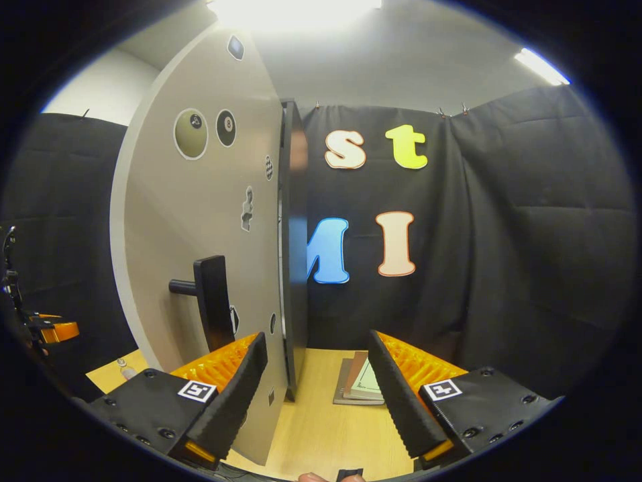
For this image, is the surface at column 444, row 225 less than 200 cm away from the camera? Yes.
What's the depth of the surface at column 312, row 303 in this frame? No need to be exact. 90 cm.
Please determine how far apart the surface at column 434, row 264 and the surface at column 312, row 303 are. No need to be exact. 56 cm.
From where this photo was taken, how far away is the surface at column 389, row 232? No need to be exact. 88 cm.
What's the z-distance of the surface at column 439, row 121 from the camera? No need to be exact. 86 cm.
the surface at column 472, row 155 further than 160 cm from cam No.
